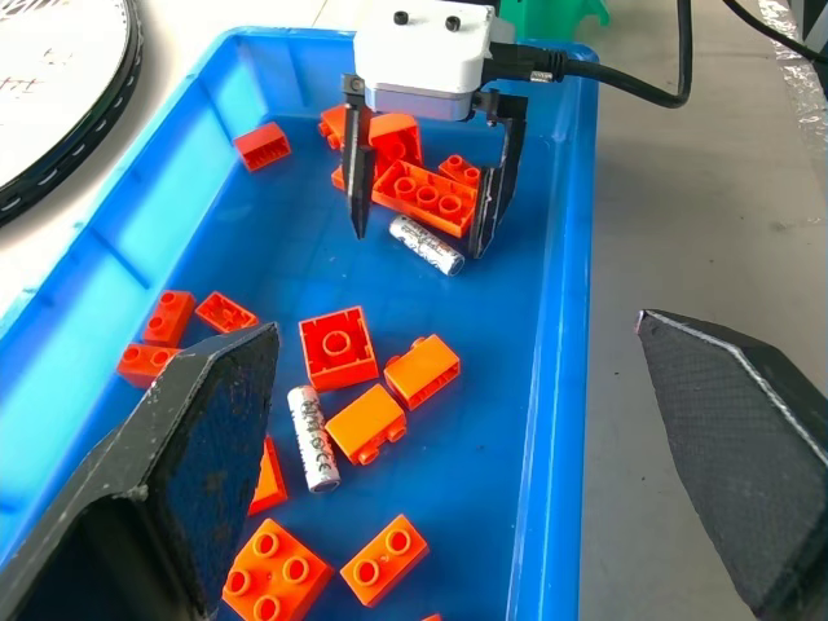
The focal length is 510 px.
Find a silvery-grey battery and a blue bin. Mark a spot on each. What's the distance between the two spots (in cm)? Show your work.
Silvery-grey battery: at (303, 400), depth ≈ 22.0 cm
Blue bin: at (484, 472), depth ≈ 20.9 cm
Gap in the image plane ≈ 8.1 cm
Depth gap = 22.0 - 20.9 = 1.1 cm
Straight-line distance = √(gap in the image plane² + depth gap²) = √(8.1² + 1.1²) = 8.2 cm
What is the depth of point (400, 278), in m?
0.266
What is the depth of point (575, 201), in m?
0.216
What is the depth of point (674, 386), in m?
0.088
